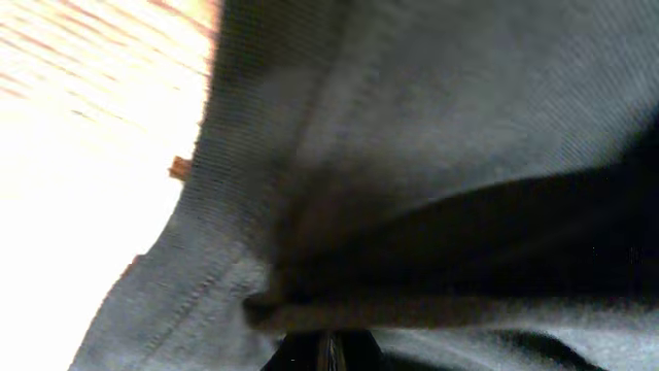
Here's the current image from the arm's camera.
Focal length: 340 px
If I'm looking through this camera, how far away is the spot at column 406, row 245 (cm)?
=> 9.4 centimeters
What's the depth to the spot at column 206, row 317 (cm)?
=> 10.0 centimeters
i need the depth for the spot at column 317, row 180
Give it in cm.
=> 8.1 centimeters
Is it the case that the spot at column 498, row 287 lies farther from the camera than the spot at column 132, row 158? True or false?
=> true
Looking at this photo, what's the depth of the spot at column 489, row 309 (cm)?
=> 10.3 centimeters
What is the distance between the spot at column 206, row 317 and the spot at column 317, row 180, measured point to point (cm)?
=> 5.7 centimeters
